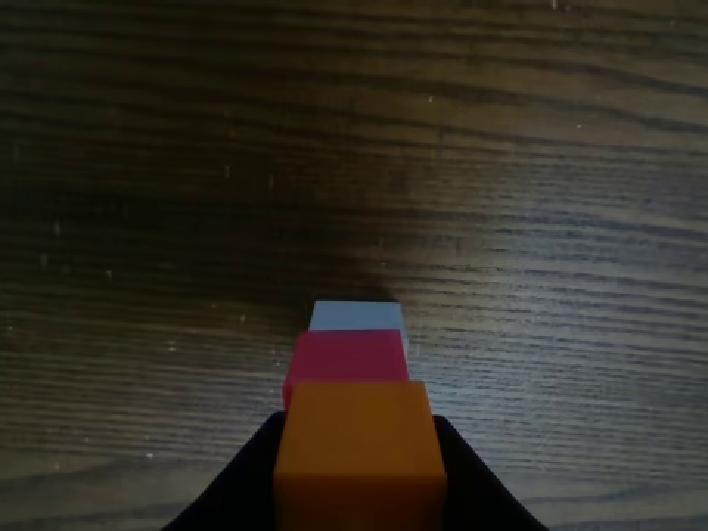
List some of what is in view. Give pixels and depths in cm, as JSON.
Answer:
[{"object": "red cube", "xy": [348, 359], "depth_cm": 10.2}, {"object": "orange cube", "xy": [359, 437], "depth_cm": 7.5}, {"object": "pale grey cube", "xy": [357, 316], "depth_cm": 13.6}]

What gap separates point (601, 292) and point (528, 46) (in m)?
0.075

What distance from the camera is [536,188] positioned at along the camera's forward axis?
0.137 metres

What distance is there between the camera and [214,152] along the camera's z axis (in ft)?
0.442

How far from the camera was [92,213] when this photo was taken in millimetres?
140

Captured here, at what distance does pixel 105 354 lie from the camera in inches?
6.01

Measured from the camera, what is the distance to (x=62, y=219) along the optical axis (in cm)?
14.1

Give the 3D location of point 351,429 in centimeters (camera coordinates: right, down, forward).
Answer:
(0.0, 2.6, 7.6)

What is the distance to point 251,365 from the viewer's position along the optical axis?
0.153m

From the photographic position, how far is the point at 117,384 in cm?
15.6

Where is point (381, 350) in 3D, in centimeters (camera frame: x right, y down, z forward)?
(0.6, 1.9, 10.5)

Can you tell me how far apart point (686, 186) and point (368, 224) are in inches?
3.63

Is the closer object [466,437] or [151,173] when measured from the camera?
[151,173]

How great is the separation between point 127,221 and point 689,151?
0.534 feet

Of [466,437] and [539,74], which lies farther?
[466,437]

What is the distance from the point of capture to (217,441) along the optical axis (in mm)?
161

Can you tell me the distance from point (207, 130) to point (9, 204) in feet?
0.210
